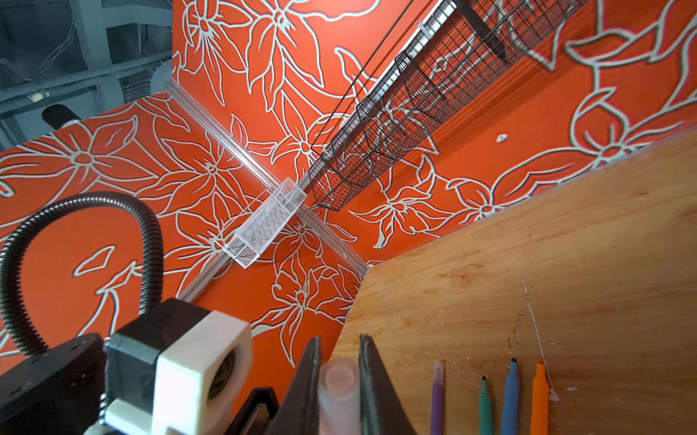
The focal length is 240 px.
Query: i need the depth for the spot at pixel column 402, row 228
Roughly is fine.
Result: About 781 mm
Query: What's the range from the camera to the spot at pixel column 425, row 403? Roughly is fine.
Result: About 404 mm
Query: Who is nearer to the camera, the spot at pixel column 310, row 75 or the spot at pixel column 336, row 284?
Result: The spot at pixel column 310, row 75
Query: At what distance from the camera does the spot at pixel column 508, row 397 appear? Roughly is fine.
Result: About 310 mm
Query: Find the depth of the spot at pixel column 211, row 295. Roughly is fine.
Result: About 668 mm
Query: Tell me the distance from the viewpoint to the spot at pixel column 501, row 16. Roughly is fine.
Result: About 404 mm
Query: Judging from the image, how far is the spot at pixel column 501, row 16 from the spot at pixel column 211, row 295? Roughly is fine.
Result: About 853 mm
